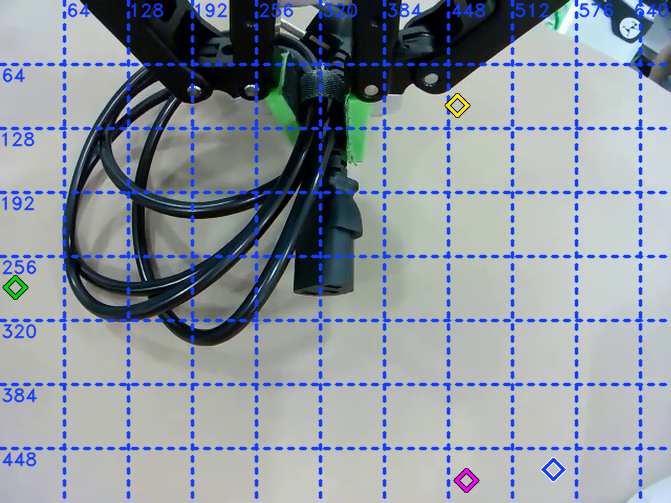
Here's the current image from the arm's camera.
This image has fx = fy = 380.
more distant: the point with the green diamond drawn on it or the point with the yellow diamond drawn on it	the point with the yellow diamond drawn on it
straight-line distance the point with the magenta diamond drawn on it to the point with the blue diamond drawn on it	4.6 cm
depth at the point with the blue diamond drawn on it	13.0 cm
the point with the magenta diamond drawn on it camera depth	12.7 cm
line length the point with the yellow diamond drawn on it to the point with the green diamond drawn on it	25.8 cm
